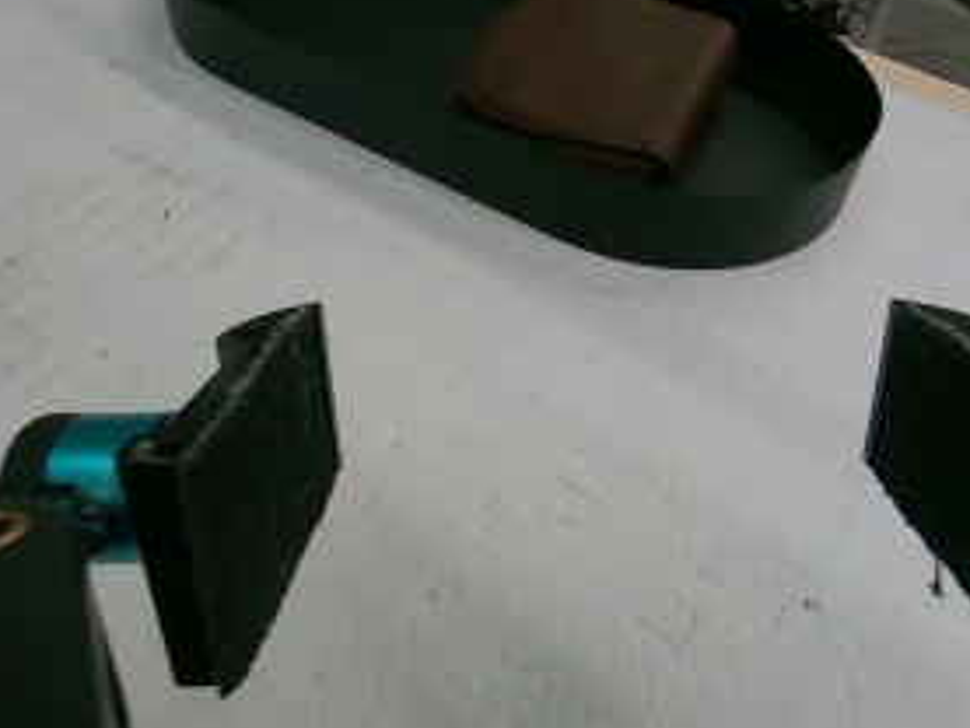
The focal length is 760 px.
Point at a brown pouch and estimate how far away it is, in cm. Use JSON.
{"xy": [597, 68], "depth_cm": 26.2}
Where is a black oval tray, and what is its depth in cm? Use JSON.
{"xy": [271, 36], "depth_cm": 25.8}
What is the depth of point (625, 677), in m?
0.157
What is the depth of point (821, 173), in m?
0.281
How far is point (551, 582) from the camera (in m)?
0.169
